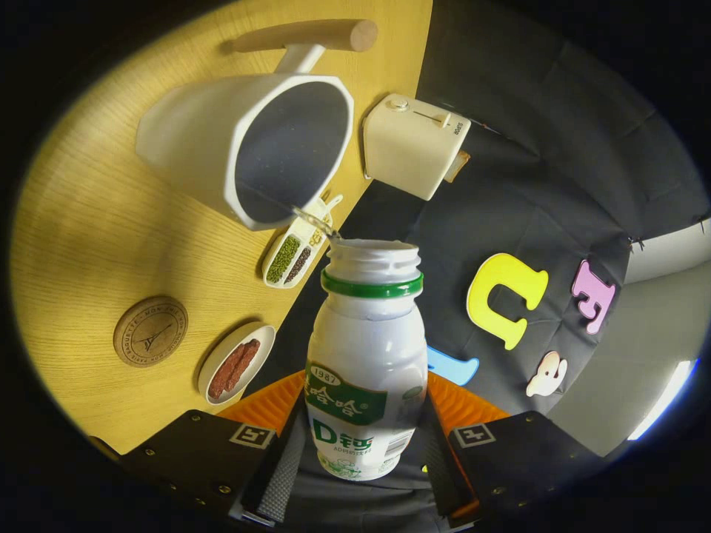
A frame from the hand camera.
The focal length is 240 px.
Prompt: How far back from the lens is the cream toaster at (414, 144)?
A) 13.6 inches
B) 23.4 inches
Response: A

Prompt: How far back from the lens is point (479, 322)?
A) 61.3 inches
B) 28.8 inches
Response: B

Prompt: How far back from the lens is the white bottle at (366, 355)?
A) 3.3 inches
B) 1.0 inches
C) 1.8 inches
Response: A

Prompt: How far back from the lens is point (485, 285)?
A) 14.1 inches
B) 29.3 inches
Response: B

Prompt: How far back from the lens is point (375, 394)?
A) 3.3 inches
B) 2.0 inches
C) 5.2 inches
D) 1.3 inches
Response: A

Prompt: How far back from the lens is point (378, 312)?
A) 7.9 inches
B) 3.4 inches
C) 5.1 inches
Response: B

